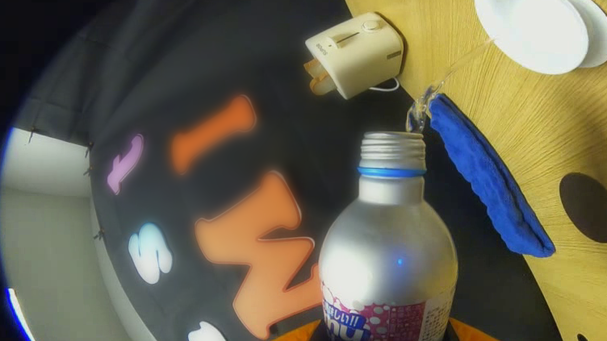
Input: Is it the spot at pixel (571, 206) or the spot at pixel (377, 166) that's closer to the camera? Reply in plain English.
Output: The spot at pixel (377, 166), by the look of it.
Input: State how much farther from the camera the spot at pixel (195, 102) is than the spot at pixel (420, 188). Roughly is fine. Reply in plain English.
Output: 62 cm farther.
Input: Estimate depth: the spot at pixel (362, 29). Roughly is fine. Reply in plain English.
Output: I'd say 40 cm.
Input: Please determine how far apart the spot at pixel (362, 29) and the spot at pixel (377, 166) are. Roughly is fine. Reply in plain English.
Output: Estimated: 43 cm.
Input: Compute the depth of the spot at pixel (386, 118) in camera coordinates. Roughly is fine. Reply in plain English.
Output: I'd estimate 59 cm.
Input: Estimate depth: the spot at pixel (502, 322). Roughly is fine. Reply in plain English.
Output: Depth: 32 cm.
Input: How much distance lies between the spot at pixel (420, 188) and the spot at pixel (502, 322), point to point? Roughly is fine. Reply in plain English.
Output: That's roughly 54 cm.
